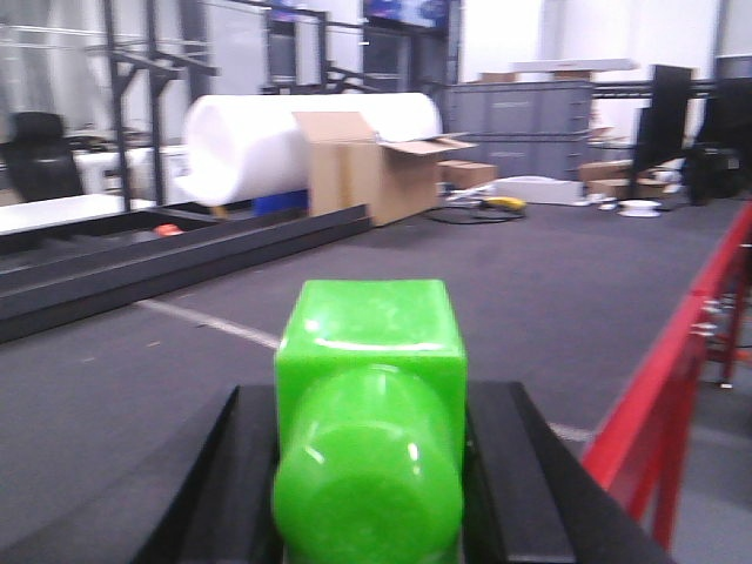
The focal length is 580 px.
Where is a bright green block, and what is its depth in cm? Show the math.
Pixel: (371, 363)
Edge pixels: (279, 420), (463, 424)
Apparent size = √((463 - 279)² + (424 - 420)²) = 184 px
Actual size ≈ 3.1 cm
Distance from the camera = focal length · actual size / apparent size = 580 · 3.1 / 184 = 9.8 cm
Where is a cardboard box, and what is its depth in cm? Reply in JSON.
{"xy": [390, 176], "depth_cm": 168.7}
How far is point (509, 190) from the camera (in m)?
2.06
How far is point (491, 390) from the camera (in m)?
0.11
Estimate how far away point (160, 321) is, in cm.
106.6
